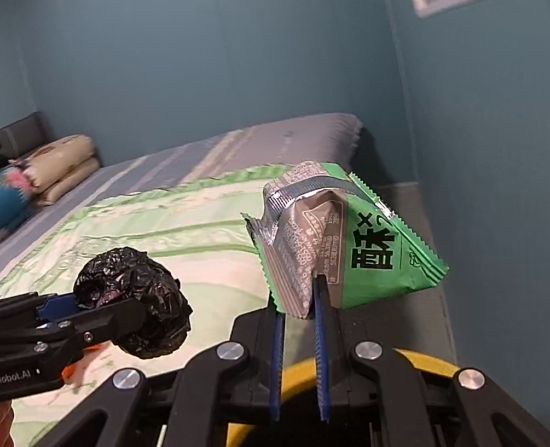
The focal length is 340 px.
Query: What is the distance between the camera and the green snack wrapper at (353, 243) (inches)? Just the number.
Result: 5.2
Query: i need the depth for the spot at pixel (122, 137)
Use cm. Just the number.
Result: 207.6
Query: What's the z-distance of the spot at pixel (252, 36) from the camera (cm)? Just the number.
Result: 155.4
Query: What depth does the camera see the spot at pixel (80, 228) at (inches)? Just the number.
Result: 39.8
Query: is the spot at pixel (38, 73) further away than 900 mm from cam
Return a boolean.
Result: true
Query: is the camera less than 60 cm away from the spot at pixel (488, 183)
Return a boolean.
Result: true
